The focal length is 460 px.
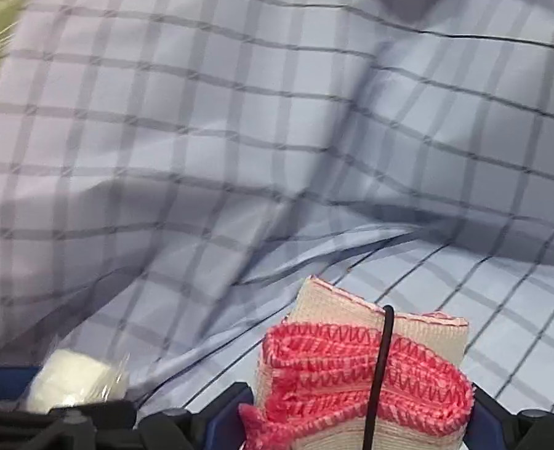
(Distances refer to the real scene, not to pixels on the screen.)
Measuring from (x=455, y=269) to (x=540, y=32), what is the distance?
0.181 meters

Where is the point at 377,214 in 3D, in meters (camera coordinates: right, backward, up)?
(0.073, -0.331, 0.008)

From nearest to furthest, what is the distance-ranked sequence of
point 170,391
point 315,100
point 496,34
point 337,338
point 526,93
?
point 337,338, point 526,93, point 496,34, point 170,391, point 315,100

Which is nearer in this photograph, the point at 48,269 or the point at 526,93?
the point at 526,93

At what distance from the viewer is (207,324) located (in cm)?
29.7

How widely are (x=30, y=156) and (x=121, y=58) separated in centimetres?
8.6

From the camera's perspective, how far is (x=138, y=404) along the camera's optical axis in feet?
0.904

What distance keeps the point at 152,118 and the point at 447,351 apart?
23.5cm

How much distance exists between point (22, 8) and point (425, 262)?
1.162 ft

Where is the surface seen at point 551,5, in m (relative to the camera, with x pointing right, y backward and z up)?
(0.146, -0.205, 0.131)

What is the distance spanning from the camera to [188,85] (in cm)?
29.6

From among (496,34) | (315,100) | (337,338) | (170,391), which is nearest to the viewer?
(337,338)

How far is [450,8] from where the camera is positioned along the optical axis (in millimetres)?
295

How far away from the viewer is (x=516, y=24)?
234mm

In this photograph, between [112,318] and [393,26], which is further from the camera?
[393,26]

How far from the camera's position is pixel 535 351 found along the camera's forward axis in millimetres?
262

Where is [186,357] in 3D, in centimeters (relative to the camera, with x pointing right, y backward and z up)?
(-6.2, -29.3, -8.6)

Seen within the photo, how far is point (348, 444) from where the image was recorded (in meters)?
0.104

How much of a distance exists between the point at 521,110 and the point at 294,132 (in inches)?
5.90

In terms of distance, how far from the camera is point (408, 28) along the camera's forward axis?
1.058 ft

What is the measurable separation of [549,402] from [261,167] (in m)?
0.243

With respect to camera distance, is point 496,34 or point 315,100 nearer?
point 496,34

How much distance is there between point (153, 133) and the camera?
284 mm
